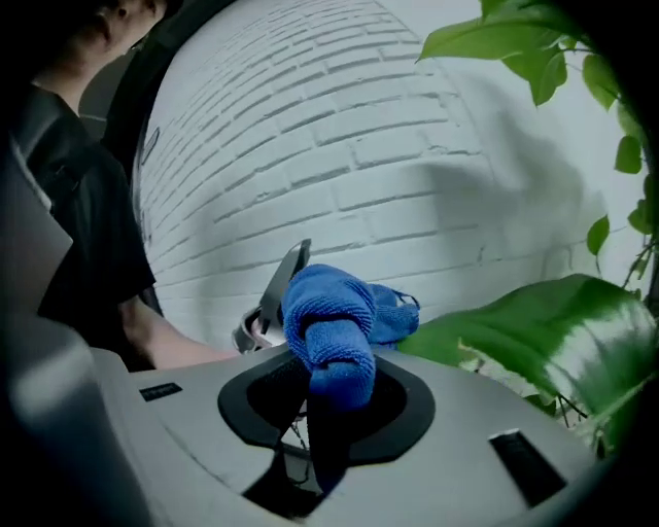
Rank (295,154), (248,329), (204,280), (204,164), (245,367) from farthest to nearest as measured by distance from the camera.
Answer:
(204,280)
(204,164)
(295,154)
(248,329)
(245,367)

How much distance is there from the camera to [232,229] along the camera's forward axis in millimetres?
350

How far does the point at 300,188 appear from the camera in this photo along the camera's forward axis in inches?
11.18

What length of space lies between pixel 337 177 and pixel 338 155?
0.042 m

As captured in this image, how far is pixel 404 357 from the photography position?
0.241 feet

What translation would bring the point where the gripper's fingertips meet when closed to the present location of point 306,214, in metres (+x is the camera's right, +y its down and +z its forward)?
(-0.039, -0.146, 0.185)

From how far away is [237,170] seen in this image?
1.027 ft

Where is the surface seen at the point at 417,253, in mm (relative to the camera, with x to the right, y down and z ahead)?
(152, -16, 252)

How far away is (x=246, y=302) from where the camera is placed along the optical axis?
385mm

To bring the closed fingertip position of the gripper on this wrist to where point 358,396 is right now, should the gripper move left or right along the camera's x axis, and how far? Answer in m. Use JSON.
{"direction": "right", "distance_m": 0.020}

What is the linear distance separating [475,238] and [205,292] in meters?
0.727

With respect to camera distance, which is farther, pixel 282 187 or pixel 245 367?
pixel 282 187

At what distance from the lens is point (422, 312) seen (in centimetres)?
26.9

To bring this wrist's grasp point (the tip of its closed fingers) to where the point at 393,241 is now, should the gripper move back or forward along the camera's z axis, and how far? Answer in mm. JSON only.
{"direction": "forward", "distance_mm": 152}

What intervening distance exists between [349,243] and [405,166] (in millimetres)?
169

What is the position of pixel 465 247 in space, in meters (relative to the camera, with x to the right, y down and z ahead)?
(0.240, -0.027, 0.224)

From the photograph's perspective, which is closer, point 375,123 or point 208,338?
point 375,123

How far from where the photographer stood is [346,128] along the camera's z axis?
9.31 inches

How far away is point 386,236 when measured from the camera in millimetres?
260

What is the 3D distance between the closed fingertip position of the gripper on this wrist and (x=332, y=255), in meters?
0.199

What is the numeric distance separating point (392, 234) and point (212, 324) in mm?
639

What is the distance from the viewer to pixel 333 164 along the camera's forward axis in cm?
25.8

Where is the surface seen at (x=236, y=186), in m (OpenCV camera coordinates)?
(-0.227, -0.184, 0.323)

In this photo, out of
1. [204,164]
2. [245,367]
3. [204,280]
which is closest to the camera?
[245,367]

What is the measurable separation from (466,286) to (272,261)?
0.399 m

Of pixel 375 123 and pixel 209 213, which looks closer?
pixel 375 123

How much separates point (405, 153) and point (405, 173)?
1.44 inches
